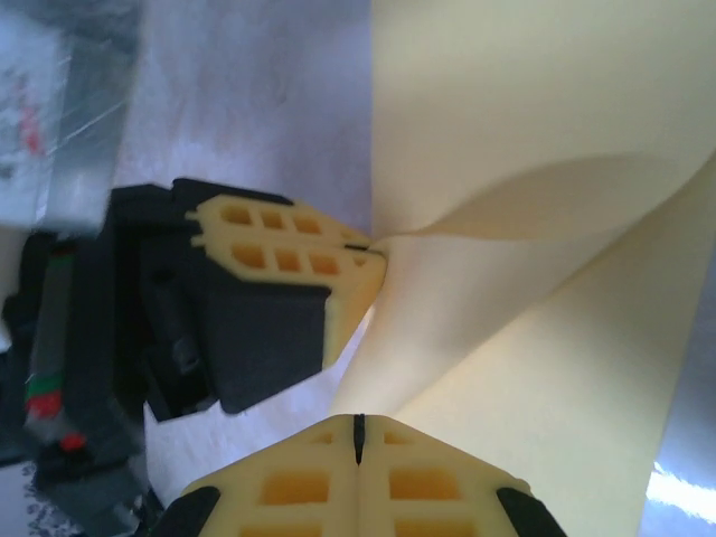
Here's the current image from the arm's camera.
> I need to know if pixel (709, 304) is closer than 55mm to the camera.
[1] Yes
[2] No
[2]
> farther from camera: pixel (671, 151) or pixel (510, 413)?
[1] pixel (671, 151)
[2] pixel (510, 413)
[2]
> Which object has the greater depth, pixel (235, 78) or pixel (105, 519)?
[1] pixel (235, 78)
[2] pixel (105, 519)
[1]
